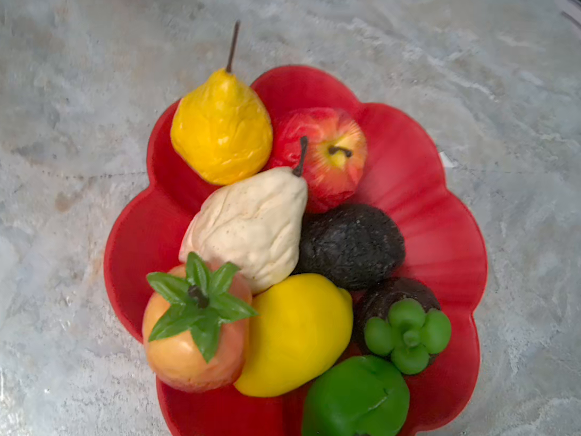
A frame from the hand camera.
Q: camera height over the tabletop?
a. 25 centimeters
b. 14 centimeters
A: a
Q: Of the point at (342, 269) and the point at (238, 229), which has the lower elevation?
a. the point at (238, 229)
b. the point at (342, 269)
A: b
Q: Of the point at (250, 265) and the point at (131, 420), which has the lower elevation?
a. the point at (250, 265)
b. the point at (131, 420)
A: b
